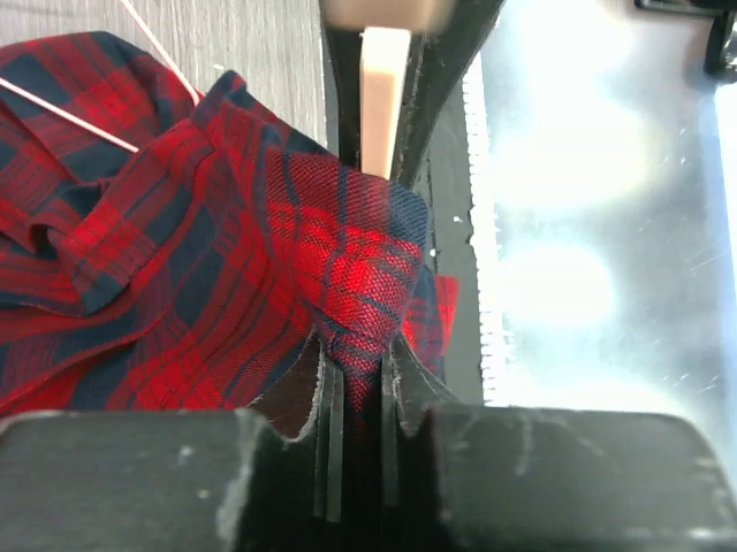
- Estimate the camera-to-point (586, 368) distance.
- About 48.9 centimeters.
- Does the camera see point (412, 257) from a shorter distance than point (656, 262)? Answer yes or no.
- Yes.
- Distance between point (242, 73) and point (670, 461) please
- About 45.4 centimeters.
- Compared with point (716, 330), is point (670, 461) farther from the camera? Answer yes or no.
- No.
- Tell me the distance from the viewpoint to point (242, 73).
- About 41.3 centimeters.
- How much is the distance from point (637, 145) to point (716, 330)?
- About 24.7 centimeters.
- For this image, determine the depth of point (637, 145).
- About 53.3 centimeters.
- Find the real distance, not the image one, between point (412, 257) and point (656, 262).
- About 52.9 centimeters.
